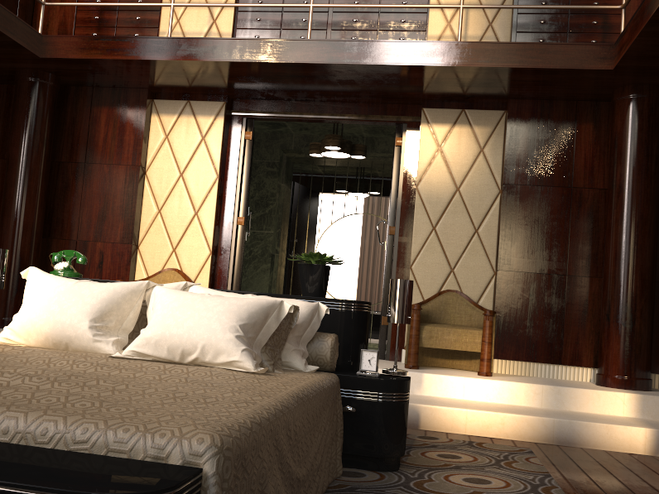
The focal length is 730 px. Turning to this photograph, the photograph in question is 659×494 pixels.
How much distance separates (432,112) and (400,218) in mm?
813

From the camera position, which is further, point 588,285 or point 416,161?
point 416,161

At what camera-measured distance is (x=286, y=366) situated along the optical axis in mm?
2720

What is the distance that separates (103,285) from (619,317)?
3351mm

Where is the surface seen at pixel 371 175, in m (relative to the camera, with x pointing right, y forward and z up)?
(0.42, 7.39, 0.72)

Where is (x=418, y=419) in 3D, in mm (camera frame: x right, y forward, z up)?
(488, 4049, -951)

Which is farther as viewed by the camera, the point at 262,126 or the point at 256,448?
the point at 262,126

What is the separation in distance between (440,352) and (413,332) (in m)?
0.46

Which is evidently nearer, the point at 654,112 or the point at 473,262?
the point at 654,112

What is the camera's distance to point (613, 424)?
3.94 metres

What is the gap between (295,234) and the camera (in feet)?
24.4

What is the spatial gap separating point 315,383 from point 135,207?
361cm

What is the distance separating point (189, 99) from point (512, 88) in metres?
2.43

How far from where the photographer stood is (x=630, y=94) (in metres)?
4.79

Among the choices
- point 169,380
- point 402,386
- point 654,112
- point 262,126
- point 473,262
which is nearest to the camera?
point 169,380

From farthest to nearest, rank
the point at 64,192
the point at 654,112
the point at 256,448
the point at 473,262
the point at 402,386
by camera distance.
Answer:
the point at 64,192, the point at 473,262, the point at 654,112, the point at 402,386, the point at 256,448

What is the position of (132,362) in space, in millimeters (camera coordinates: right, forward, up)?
(-607, 2229, -357)

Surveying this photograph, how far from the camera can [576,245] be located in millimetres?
5104

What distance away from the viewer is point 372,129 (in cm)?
680

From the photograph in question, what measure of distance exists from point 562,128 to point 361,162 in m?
2.52

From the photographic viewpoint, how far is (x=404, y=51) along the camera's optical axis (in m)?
4.73

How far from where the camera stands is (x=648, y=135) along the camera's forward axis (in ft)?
15.6

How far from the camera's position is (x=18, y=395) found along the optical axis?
1.45 m
